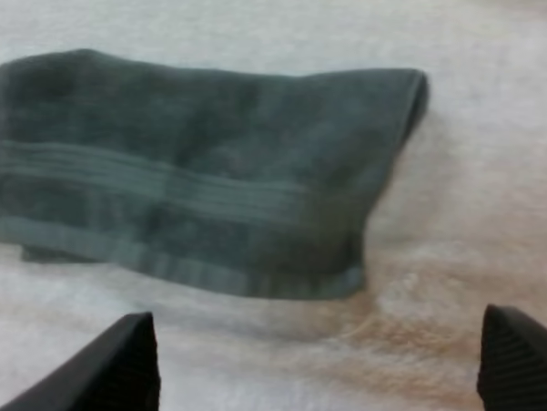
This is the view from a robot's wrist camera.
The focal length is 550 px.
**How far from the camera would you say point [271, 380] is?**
34.8 centimeters

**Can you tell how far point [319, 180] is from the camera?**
36.1 centimeters

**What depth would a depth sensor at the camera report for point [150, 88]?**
39.0 centimeters

